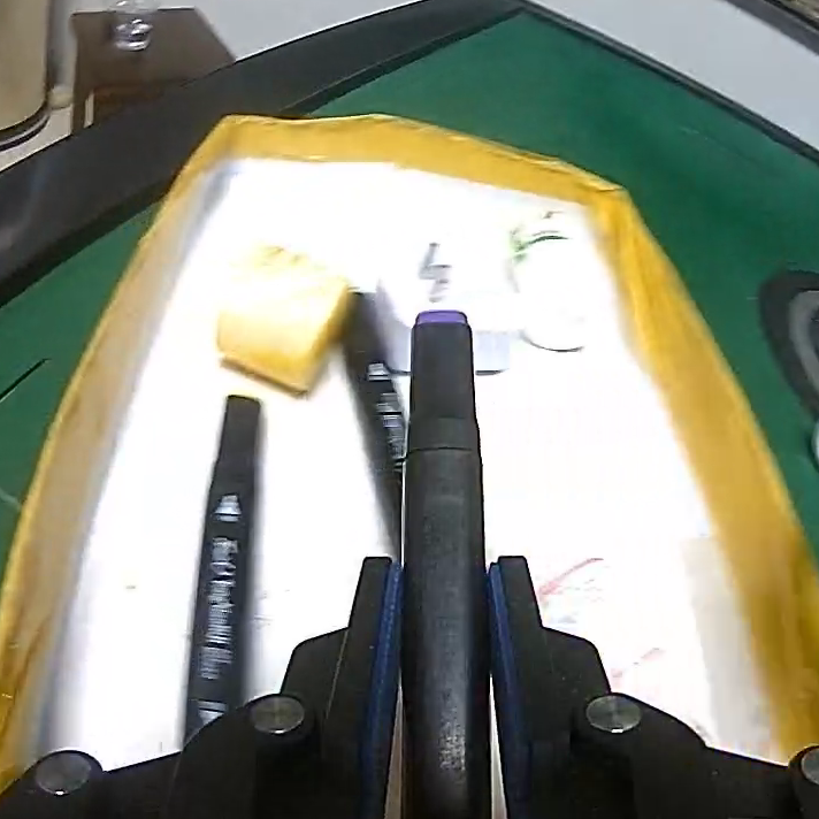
Measured from the camera, the yellow-rimmed white tray is 8 inches away.
As the crow flies, the yellow-rimmed white tray at (718, 387) to the yellow sponge at (278, 321) is 5 inches.
